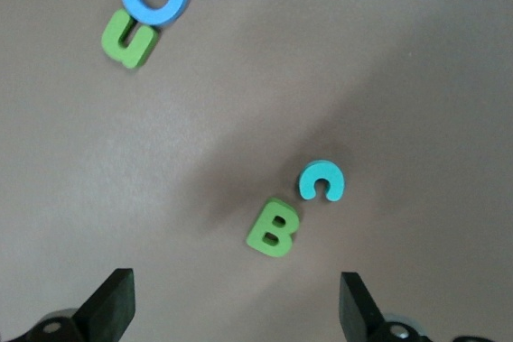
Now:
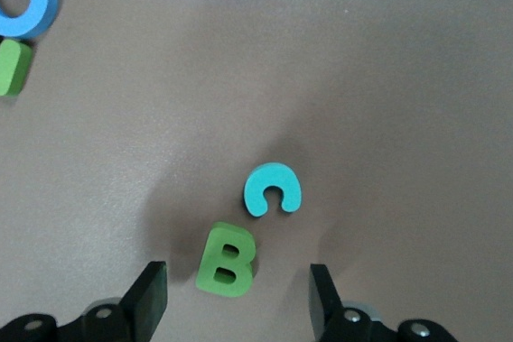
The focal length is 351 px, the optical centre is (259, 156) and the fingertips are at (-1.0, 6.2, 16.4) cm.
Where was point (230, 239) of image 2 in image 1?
[281, 212]
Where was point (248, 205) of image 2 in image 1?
[301, 190]
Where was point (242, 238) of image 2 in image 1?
[290, 213]
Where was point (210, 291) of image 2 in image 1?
[257, 248]
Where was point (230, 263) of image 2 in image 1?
[277, 231]
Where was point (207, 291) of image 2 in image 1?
[254, 248]
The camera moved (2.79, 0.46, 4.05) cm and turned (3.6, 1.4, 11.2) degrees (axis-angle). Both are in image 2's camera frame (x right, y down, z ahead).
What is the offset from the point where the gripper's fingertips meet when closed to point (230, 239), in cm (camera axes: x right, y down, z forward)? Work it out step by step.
Match in image 1: (281, 212)
Lens distortion: small
Corrected for the turn = (281, 212) rotated by (-3.6, -1.4, -11.2) degrees = (285, 230)
Shift in x = 285 - 230 = 55 px
Pixels from centre = 285 - 259 = 26 px
Depth = (focal length * move right - pixels from centre * move ahead) / shift = (351 * 2.79 - 26 * 4.05) / 55 = (979.29 - 105.3) / 55 = 873.99 / 55 = 15.9 cm
Right of the camera = (x - centre x) * depth / focal length = (230 - 259) * 15.9 / 351 = -1.3 cm
Down from the camera = (y - centre y) * depth / focal length = (239 - 156) * 15.9 / 351 = 3.8 cm
Offset = (right, down, depth) - fingertips = (-1.3, 3.8, 15.9) - (-1.0, 6.2, 16.4) = (-0.3, -2.4, -0.5) cm
If I closed now, would that point be between the fingertips? no
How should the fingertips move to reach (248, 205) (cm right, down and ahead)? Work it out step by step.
Match in image 1: (301, 190)
Lens distortion: small
Corrected for the turn = (301, 190) rotated by (-3.6, -1.4, -11.2) degrees = (301, 204)
Shift in x = 301 - 248 = 53 px
Pixels from centre = 301 - 259 = 42 px
Depth = (focal length * move right - pixels from centre * move ahead) / shift = (351 * 2.79 - 42 * 4.05) / 53 = (979.29 - 170.1) / 53 = 809.19 / 53 = 15.3 cm
Right of the camera = (x - centre x) * depth / focal length = (248 - 259) * 15.3 / 351 = -0.5 cm
Down from the camera = (y - centre y) * depth / focal length = (205 - 156) * 15.3 / 351 = 2.1 cm
Offset = (right, down, depth) - fingertips = (-0.5, 2.1, 15.3) - (-1.0, 6.2, 16.4) = (0.5, -4.1, -1.1) cm
If I closed now, would that point be between the fingertips? no
